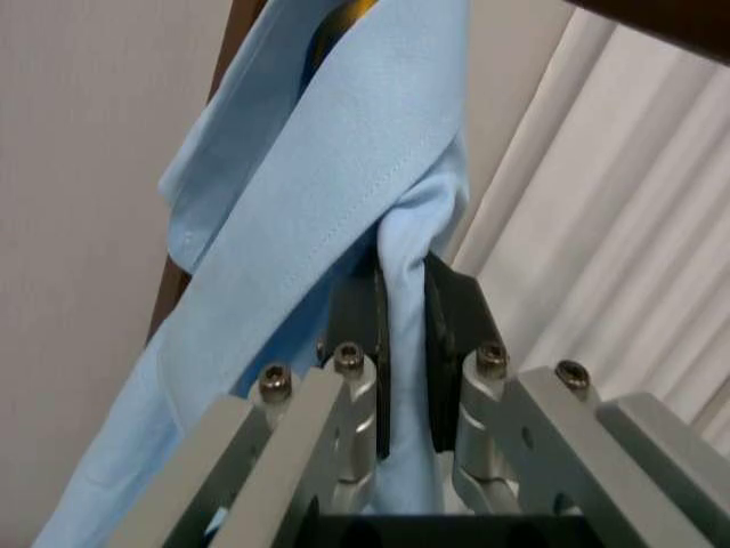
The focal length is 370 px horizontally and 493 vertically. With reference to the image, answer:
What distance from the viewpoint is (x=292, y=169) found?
0.12 m

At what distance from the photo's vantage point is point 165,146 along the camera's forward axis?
0.35 metres
